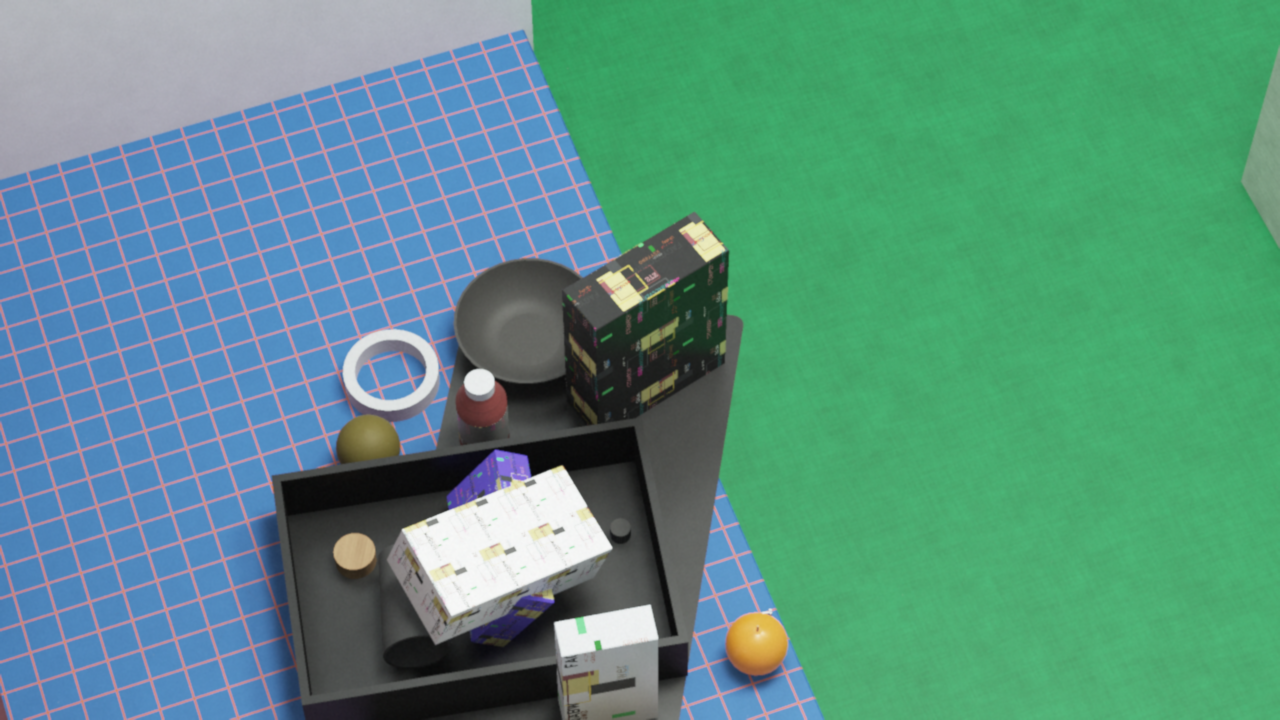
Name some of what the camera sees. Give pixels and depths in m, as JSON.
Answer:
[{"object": "cylinder", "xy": [355, 556], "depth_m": 3.103}, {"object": "bottle", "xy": [481, 409], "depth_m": 3.116}]

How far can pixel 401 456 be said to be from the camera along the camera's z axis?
3105 millimetres

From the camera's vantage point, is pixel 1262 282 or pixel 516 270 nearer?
pixel 516 270

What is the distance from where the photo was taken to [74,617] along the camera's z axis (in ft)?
10.152

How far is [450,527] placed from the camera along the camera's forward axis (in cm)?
296.8

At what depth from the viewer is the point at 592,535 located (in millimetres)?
3011

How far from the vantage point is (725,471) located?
4.227 m

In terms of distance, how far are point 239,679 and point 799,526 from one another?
128.5 cm

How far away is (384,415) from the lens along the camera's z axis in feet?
10.513

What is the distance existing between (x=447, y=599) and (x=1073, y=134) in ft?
6.196

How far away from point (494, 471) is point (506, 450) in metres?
0.053

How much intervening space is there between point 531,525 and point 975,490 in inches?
52.74

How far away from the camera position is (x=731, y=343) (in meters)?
3.265

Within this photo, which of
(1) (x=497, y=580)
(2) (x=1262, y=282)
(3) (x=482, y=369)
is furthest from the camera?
(2) (x=1262, y=282)

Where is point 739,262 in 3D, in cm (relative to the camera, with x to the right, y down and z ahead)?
(14.3, -14.0, 441.0)

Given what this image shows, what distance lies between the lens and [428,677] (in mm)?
2973

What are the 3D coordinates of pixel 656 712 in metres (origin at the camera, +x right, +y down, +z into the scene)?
(0.016, 0.348, 3.021)

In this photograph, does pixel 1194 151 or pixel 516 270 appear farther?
pixel 1194 151
